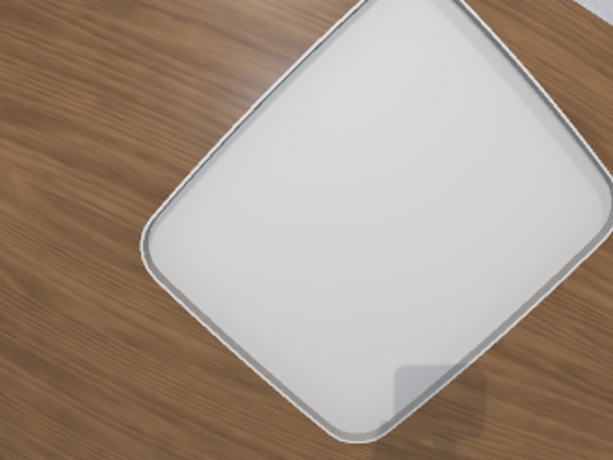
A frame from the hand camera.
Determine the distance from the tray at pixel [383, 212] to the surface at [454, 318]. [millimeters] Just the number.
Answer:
94
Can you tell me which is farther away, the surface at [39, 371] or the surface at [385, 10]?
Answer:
surface at [39, 371]
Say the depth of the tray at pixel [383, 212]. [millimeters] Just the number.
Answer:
363
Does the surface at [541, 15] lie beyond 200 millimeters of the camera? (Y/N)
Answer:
Y
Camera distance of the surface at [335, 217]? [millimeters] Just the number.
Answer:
366
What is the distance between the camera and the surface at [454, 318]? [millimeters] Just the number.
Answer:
375
